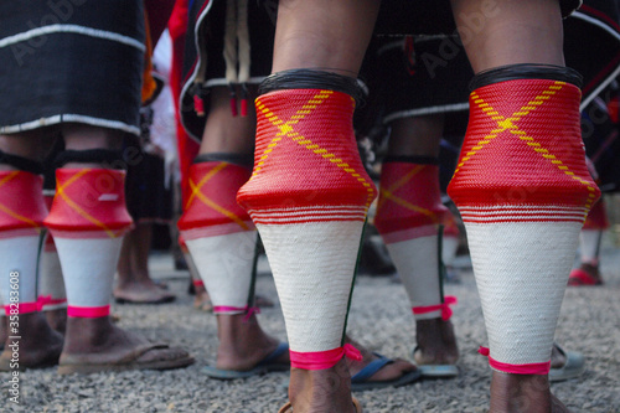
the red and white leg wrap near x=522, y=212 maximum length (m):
0.285
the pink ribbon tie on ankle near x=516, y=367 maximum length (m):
0.073
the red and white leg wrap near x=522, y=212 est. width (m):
0.124
